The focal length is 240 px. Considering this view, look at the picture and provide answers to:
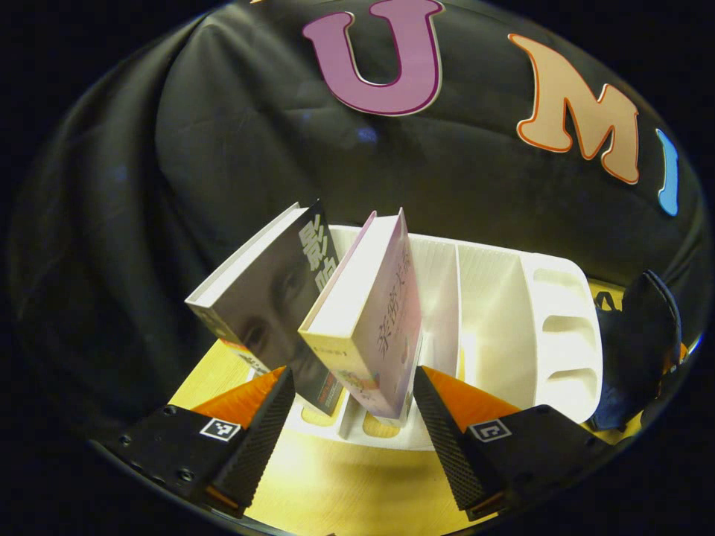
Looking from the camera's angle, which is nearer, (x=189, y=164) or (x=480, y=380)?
(x=480, y=380)

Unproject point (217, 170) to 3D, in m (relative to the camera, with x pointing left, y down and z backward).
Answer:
(0.308, -0.245, -0.418)

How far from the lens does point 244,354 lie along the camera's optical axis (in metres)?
0.139

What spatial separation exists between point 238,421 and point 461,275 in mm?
285

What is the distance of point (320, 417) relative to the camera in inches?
9.86

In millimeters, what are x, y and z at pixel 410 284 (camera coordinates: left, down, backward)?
(-53, 18, -234)

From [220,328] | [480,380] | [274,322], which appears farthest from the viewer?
[480,380]

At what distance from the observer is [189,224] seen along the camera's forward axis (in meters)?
0.489

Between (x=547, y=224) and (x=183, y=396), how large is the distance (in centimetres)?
74.4

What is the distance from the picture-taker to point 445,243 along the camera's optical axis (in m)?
0.256

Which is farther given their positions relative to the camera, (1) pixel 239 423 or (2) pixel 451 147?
(2) pixel 451 147

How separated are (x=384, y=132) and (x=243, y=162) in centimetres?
30.3

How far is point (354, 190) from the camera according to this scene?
48.3cm

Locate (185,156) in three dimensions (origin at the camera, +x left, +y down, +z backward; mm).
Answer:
(373, -278, -363)

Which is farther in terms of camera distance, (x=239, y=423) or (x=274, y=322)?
(x=274, y=322)

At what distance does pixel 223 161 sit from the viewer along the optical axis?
0.409m

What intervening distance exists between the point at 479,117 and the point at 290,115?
0.342 m

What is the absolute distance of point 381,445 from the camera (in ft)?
0.698

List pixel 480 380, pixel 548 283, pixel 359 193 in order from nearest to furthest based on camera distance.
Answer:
pixel 548 283, pixel 480 380, pixel 359 193

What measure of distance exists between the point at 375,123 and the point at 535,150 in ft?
0.942

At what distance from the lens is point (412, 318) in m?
0.241

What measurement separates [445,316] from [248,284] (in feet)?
0.708

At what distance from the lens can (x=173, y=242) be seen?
0.470 meters
